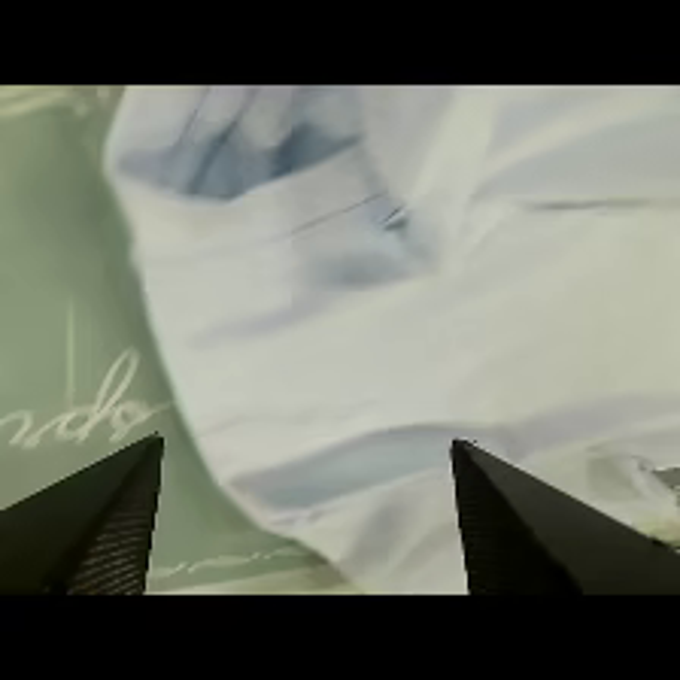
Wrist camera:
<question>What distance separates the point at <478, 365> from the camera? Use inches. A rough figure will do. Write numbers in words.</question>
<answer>twelve inches</answer>
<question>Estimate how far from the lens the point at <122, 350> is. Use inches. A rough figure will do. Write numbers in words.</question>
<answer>nine inches</answer>
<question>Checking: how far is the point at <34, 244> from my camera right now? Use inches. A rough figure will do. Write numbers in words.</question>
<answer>eight inches</answer>
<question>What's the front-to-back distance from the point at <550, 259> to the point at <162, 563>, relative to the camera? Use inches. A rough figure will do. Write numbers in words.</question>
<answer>two inches</answer>
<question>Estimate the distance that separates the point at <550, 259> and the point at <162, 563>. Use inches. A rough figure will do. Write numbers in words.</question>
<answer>eight inches</answer>
